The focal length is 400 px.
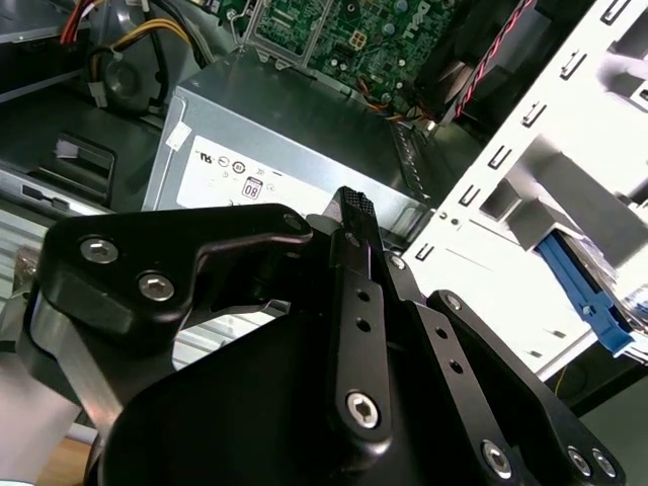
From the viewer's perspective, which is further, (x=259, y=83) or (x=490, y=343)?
(x=259, y=83)

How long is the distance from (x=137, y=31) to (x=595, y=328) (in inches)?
14.29

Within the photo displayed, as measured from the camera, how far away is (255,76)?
0.252 meters

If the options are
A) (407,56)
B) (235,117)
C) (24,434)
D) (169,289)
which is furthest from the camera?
(24,434)

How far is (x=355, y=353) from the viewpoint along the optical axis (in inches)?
2.93

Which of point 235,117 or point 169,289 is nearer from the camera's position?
point 169,289

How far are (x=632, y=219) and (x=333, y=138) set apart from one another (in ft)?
0.645

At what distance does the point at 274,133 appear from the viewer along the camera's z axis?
196 millimetres

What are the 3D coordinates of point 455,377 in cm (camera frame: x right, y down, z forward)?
(2.7, 2.7, 8.0)

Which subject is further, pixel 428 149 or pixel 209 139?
pixel 428 149

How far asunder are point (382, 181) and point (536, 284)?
313mm

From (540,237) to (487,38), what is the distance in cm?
21.6

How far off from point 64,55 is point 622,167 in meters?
0.459

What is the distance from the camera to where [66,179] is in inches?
8.47

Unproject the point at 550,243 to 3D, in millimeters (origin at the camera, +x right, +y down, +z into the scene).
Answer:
(198, 2, 346)

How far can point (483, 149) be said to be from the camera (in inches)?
7.07

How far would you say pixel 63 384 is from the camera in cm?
7.9

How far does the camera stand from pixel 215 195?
216 millimetres

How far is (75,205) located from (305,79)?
181mm

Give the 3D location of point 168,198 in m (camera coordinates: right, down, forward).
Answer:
(-0.084, -0.023, 0.218)

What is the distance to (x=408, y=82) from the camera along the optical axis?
309 millimetres

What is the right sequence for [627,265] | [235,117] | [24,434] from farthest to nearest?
[24,434] > [627,265] > [235,117]

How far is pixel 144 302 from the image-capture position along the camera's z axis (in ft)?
0.223
